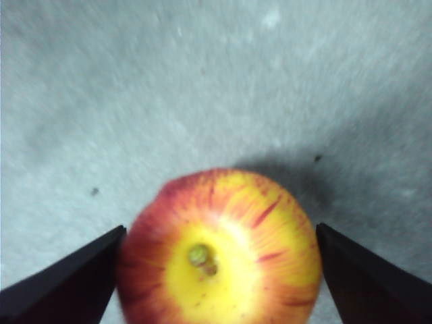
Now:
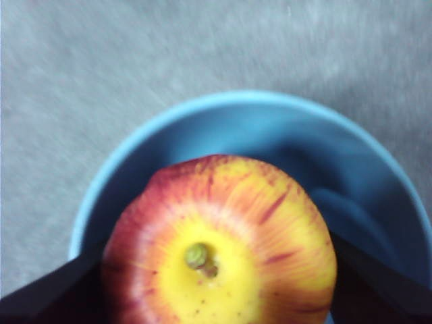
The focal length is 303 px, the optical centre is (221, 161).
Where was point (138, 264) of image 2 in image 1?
moved
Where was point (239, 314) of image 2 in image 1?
moved
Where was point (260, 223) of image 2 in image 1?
moved
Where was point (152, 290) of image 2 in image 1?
moved
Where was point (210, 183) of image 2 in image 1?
moved
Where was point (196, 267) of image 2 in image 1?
moved
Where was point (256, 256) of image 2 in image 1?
moved
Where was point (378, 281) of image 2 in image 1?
on the gripper
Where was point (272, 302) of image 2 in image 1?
moved
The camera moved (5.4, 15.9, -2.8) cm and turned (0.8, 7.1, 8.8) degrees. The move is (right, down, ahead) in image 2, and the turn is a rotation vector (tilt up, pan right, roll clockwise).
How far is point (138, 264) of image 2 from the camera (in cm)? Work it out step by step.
Match in image 1: it moved, so can't triangulate
Depth ~ 7.7 cm
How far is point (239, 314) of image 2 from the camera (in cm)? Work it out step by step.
Match in image 1: it moved, so can't triangulate
Depth ~ 7.3 cm
